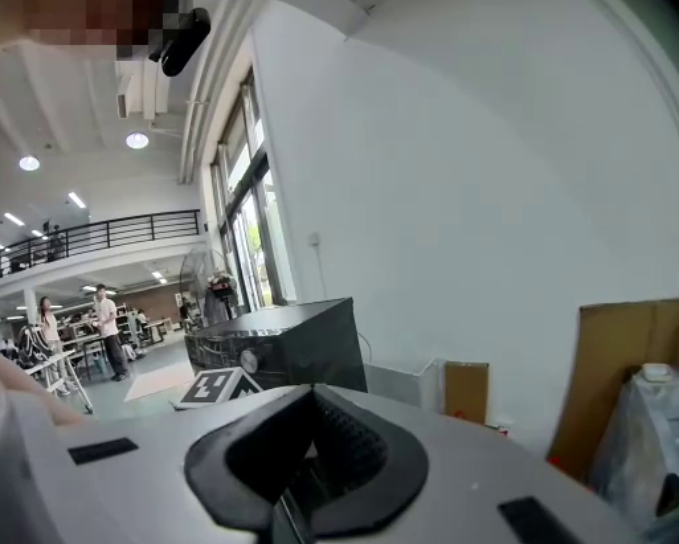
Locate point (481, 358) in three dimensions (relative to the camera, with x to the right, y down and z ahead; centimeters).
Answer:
(61.6, 35.4, 73.8)

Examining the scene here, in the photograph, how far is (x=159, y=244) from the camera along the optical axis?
4.067 meters

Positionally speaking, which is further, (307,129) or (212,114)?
(212,114)

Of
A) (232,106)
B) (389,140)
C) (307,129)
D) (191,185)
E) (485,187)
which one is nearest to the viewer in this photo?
(485,187)

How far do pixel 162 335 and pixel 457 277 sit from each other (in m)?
7.212

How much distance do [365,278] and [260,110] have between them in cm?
198.4

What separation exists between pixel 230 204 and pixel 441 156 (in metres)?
3.590

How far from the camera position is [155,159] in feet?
12.834

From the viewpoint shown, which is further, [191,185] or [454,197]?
[191,185]

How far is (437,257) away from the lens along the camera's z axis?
0.843 m

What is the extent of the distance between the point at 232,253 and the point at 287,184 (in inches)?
120.63

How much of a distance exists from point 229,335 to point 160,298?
722.6 centimetres

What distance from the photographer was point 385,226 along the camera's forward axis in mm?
1001

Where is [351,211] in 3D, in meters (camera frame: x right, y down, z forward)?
(0.072, -0.349, 1.138)

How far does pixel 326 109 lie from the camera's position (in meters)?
1.105

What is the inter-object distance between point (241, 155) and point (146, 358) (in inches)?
185.70

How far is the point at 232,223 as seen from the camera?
11.971 ft

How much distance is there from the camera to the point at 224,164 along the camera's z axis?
12.137 feet

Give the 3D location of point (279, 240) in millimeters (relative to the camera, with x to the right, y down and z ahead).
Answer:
(-736, -404, 2414)

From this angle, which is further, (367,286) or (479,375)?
(367,286)

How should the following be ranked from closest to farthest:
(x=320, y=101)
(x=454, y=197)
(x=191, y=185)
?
(x=454, y=197), (x=320, y=101), (x=191, y=185)

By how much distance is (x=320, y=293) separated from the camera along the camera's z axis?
1465 mm

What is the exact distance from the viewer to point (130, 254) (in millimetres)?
3518
